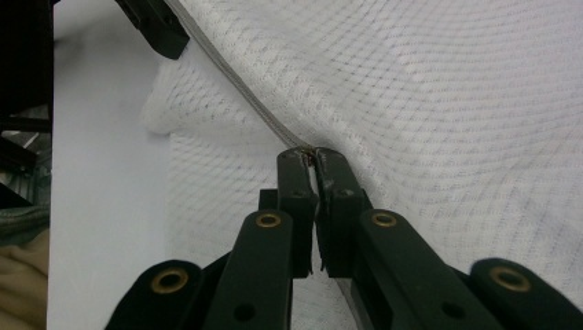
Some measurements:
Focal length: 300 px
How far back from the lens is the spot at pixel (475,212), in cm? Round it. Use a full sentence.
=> The range from the camera to the spot at pixel (475,212) is 12cm.
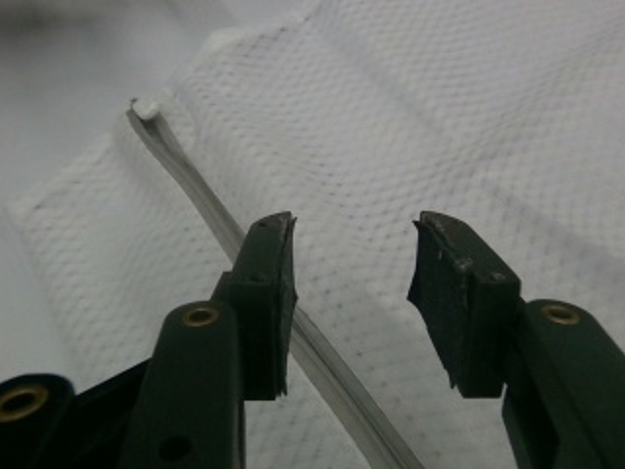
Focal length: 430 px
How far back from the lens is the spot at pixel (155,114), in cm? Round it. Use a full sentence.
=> The range from the camera to the spot at pixel (155,114) is 22cm.
